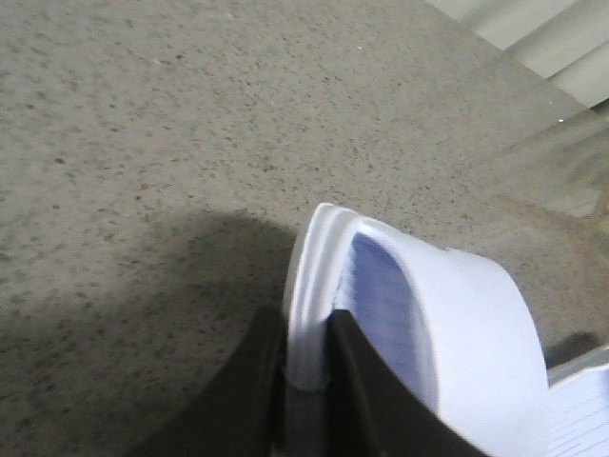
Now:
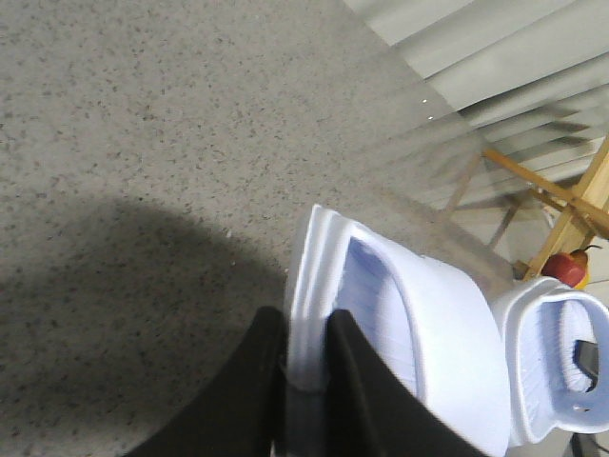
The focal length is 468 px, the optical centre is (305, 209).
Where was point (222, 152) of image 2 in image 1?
[342, 193]
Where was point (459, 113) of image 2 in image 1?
[592, 110]
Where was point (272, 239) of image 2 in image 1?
hidden
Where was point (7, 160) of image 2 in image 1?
[144, 232]
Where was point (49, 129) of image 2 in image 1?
[180, 195]
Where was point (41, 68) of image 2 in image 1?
[167, 137]
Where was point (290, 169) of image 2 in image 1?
[414, 200]
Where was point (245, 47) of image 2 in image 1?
[352, 80]
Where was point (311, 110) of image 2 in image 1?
[427, 134]
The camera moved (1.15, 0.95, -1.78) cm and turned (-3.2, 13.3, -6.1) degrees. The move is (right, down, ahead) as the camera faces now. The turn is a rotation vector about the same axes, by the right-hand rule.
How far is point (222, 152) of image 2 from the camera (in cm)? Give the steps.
In image 1: (342, 193)
Lens distortion: small
With the camera's turn undone = (342, 193) rotated by (3.2, -13.3, 6.1) degrees = (236, 165)
Disparity in x = 236 - 222 = 14 px
Pixels from centre = 236 - 305 = -69 px
Depth = (focal length * move right - pixels from centre * move ahead) / disparity = (468 * 1.15 - (-69) * (-1.78)) / 14 = (538.2 - 122.82) / 14 = 415.38 / 14 = 29.7 cm
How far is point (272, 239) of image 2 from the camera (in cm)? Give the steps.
In image 1: hidden, so can't triangulate
Estimated depth: about 32.2 cm
